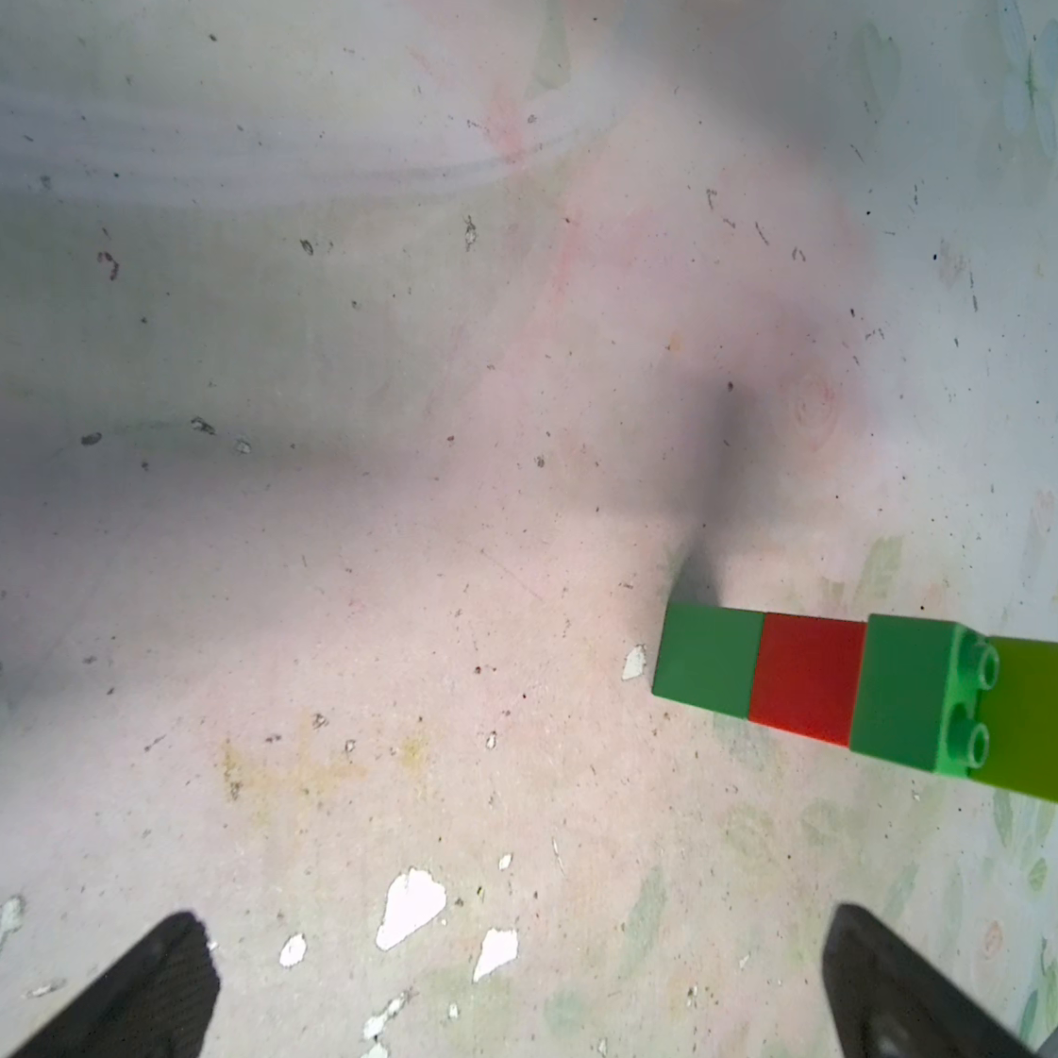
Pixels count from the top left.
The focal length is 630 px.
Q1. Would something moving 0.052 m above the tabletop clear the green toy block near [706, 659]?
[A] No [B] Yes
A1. B

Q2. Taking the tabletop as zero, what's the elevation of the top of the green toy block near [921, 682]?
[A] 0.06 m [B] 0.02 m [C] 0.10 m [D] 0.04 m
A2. C

